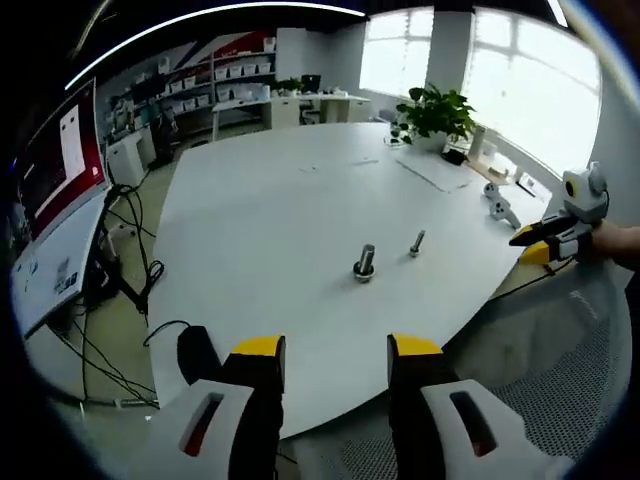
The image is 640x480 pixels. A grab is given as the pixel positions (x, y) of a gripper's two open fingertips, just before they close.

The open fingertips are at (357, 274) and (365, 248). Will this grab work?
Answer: Yes

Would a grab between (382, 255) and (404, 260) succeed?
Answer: No

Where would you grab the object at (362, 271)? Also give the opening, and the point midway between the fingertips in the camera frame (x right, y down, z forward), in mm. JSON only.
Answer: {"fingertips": [[350, 255], [381, 268]], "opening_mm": 55, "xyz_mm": [54, 29, 333]}

